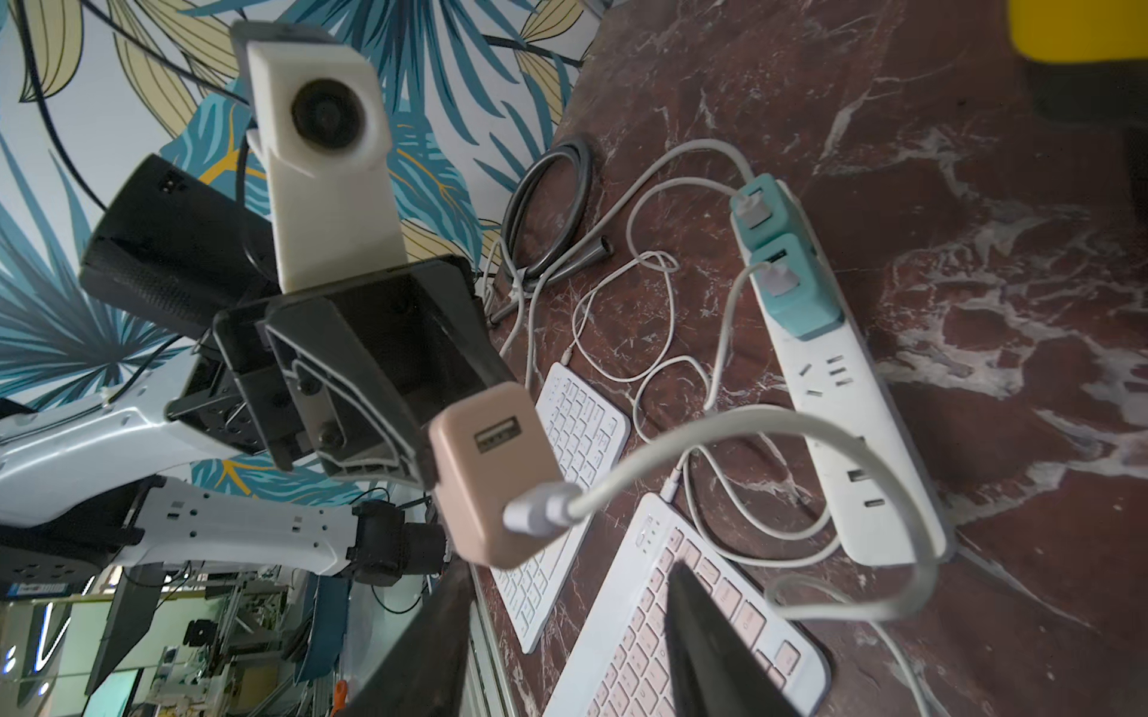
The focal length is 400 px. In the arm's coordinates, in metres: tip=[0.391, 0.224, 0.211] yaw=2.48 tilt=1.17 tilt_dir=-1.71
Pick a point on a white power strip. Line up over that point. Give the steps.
White power strip: pixel (834, 384)
Going straight down, the gripper lands at: (857, 575)
Error right in the picture ≈ 0.021 m, after correcting for the viewing angle (in raw pixels, the point is left of the landing spot)
Error up in the picture ≈ 0.086 m
Picture right, in the arm's axes = (cos(yaw), sin(yaw)) = (cos(2.48), sin(2.48)) = (-0.789, 0.614)
Picture up, in the arm's axes = (-sin(yaw), cos(yaw)) = (-0.614, -0.789)
Move = error right × picture right + error up × picture up = 0.021 × (-0.789, 0.614) + 0.086 × (-0.614, -0.789) = (-0.069, -0.055) m
Target = tip + move = (0.391, 0.224) + (-0.069, -0.055) = (0.322, 0.169) m
Length of the move = √((-0.069)² + (-0.055)²) = 0.088 m
Lined up before the move (within 0.02 m)? 0.088 ≥ 0.02, so no
